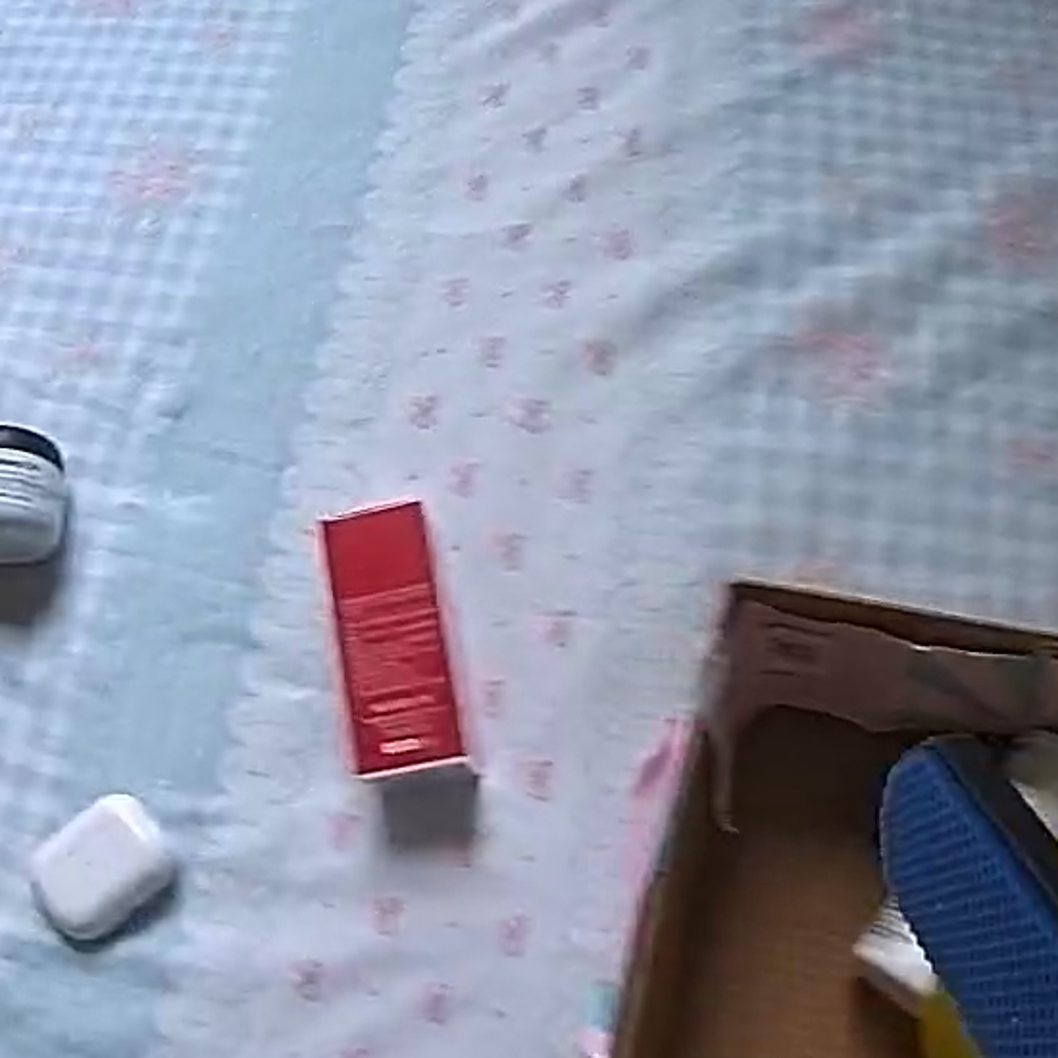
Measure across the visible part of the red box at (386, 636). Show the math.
Physical size ~ 10.3 cm
Opposite edges: (363, 508), (411, 771)
Size in pixels = sqrt((411 - 363)**2 + (771 - 508)**2) = 267 px
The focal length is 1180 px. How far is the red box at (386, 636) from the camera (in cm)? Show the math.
Distance = focal length * physical size / size in pixels = 1180 * 10.3 / 267 = 45.5 cm
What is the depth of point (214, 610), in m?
0.489
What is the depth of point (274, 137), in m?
0.604
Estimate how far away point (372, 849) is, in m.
0.431
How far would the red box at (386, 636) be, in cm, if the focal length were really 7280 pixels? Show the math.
Distance = focal length * physical size / size in pixels = 7280 * 10.3 / 267 = 280.8 cm
